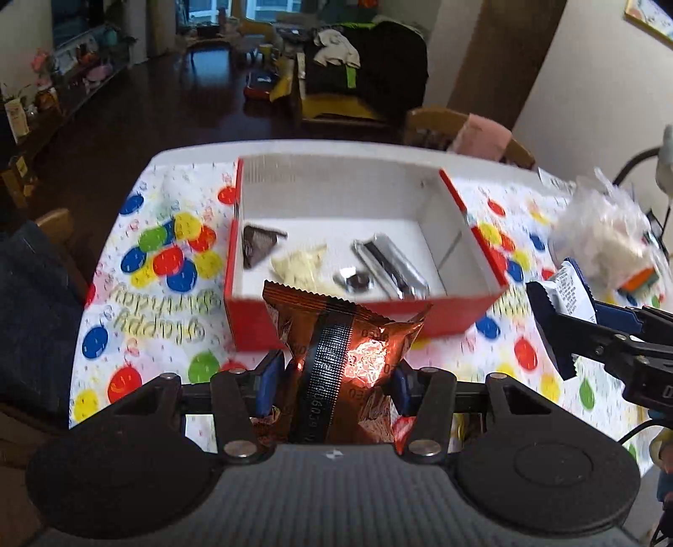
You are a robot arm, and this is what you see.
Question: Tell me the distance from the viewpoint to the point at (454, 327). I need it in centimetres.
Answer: About 35.5 centimetres.

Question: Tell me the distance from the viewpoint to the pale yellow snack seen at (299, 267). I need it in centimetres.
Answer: About 35.6 centimetres.

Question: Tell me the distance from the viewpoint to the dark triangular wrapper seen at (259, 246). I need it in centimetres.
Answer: About 38.5 centimetres.

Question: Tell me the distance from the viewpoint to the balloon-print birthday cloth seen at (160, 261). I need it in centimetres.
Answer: About 37.6 centimetres.

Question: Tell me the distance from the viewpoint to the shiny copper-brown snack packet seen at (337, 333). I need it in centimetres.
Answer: About 11.9 centimetres.

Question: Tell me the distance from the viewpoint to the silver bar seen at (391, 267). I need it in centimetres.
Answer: About 40.4 centimetres.

